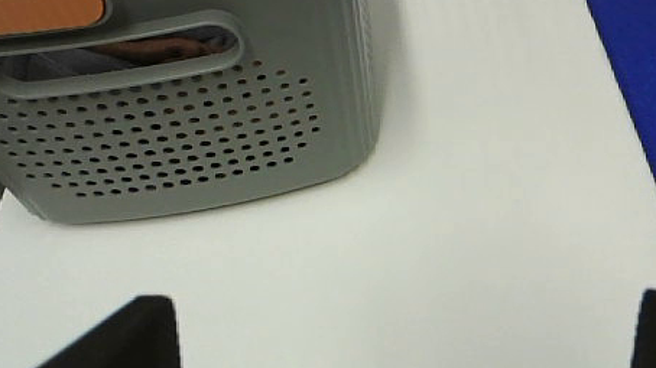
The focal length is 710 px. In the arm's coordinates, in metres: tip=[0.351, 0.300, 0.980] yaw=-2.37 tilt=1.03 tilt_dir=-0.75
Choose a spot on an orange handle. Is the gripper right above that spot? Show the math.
Orange handle: pixel (18, 5)
Where the gripper would land: below the image
Offset right in the image ≈ -0.166 m
Offset up in the image ≈ 0.187 m
Image right, in the arm's axes = (cos(yaw), sin(yaw)) = (cos(-2.37), sin(-2.37)) = (-0.717, -0.697)
Image up, in the arm's axes = (-sin(yaw), cos(yaw)) = (0.697, -0.717)
Move = offset right × image right + offset up × image up = -0.166 × (-0.717, -0.697) + 0.187 × (0.697, -0.717) = (0.249, -0.018) m
New position = tip + move = (0.351, 0.300) + (0.249, -0.018) = (0.600, 0.282) m
Length of the move = √(0.249² + (-0.018)²) = 0.250 m
Lined up (within 0.02 m)? 0.250 ≥ 0.02, so no
